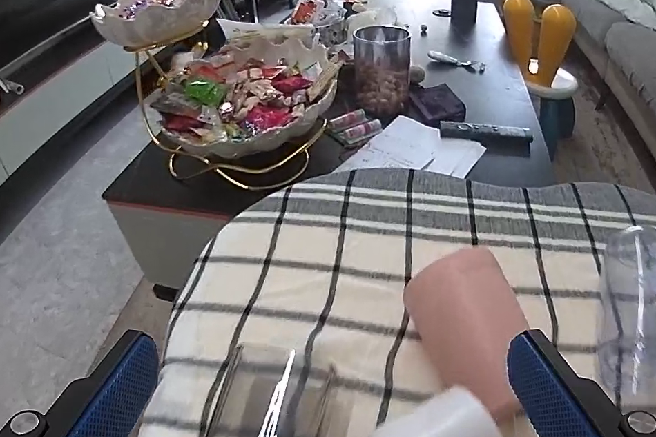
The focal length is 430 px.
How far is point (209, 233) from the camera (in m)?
0.587
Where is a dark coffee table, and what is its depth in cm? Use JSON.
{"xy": [503, 76], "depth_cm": 84.4}
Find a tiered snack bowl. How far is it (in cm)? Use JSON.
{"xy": [242, 95], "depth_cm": 60.4}
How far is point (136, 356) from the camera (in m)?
0.092
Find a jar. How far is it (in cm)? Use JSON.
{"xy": [380, 69], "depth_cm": 67.1}
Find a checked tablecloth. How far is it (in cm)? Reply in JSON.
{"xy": [338, 241], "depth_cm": 38.2}
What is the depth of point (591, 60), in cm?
154.5
